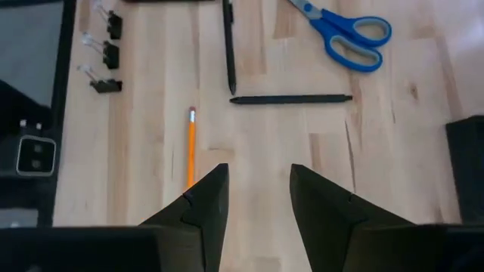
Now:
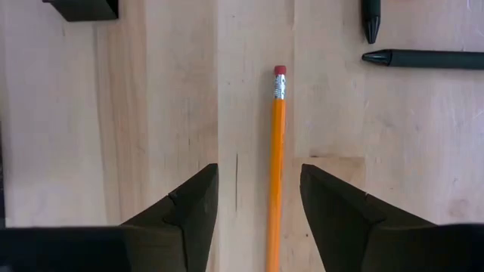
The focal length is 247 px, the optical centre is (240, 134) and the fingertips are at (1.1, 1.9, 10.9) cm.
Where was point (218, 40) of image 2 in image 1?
[165, 97]
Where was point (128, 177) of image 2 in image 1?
[120, 164]
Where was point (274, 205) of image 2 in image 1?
[189, 177]
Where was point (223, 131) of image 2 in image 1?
[166, 138]
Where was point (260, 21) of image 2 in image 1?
[184, 88]
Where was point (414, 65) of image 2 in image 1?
[253, 103]
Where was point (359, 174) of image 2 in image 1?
[232, 158]
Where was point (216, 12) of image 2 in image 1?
[165, 85]
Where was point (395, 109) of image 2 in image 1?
[247, 124]
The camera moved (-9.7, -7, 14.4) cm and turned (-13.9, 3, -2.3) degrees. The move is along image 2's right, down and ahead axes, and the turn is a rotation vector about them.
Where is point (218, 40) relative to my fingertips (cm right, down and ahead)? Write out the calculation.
In image 1: (165, 97)
Lens distortion: small
Without the rotation = (165, 97) rotated by (13.9, -3, 2.3) degrees = (148, 27)
Shift in x = 148 − 218 = -70 px
Pixels from centre = 148 − 240 = -92 px
Depth = (focal length × move right − pixels from centre × move ahead) / shift = (247 × (-9.7) − (-92) × 14.4) / (-70) = (-2395.9 − (-1324.8)) / (-70) = -1071.1 / (-70) = 15.3 cm
Right of the camera = (x − centre x) × depth / focal length = (218 − 240) × 15.3 / 247 = -1.4 cm
Down from the camera = (y − centre y) × depth / focal length = (40 − 134) × 15.3 / 247 = -5.8 cm
From the fingertips = (right, down, depth) − fingertips = (-1.4, -5.8, 15.3) − (1.1, 1.9, 10.9) = (-2.5, -7.7, 4.4) cm
Is that point where the fingertips would close? no
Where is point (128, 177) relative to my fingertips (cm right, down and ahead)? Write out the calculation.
In image 1: (120, 164)
Lens distortion: small
Without the rotation = (120, 164) rotated by (13.9, -3, 2.3) degrees = (103, 99)
Shift in y = 99 − 177 = -78 px
Pixels from centre = 99 − 134 = -35 px
Depth = (focal length × move down − pixels from centre × move ahead) / shift = (247 × (-7) − (-35) × 14.4) / (-78) = (-1729 − (-504)) / (-78) = -1225 / (-78) = 15.7 cm
Right of the camera = (x − centre x) × depth / focal length = (128 − 240) × 15.7 / 247 = -7.1 cm
Down from the camera = (y − centre y) × depth / focal length = (177 − 134) × 15.7 / 247 = 2.7 cm
From the fingertips = (right, down, depth) − fingertips = (-7.1, 2.7, 15.7) − (1.1, 1.9, 10.9) = (-8.2, 0.8, 4.8) cm
Is that point where the fingertips would close? no
